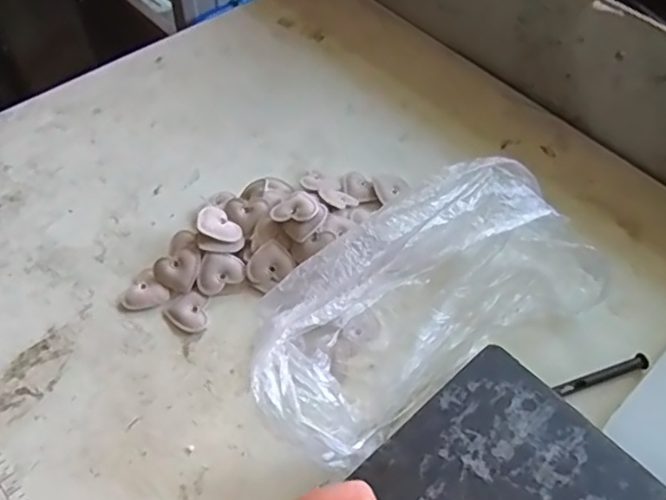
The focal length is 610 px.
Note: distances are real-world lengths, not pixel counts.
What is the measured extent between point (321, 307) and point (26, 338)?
20.5 centimetres

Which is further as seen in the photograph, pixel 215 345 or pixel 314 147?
pixel 314 147

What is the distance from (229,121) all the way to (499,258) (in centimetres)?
24.7

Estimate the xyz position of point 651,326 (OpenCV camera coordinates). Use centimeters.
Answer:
(21.6, 5.2, 41.5)

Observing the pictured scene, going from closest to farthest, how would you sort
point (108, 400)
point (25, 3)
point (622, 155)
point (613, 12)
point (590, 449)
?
point (590, 449)
point (108, 400)
point (613, 12)
point (622, 155)
point (25, 3)

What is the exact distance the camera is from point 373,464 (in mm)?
334

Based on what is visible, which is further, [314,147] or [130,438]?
[314,147]

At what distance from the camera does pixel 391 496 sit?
325mm

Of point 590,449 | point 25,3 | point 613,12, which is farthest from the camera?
point 25,3

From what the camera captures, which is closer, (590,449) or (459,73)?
(590,449)

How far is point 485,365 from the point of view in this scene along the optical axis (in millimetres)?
372

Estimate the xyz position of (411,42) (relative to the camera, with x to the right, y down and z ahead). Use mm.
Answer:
(76, -200, 592)

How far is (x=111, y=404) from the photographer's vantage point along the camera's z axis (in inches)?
14.91

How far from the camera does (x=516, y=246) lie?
1.452ft

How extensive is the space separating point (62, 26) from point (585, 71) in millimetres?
801

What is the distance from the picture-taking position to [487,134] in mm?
524

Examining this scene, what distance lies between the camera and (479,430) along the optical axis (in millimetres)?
347

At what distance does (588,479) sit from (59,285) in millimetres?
356

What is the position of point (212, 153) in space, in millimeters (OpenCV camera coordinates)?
(-98, -78, 495)

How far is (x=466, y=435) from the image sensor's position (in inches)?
13.58

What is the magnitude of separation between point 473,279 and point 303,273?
0.459ft

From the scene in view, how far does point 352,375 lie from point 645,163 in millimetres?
307

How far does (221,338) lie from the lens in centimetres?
40.4
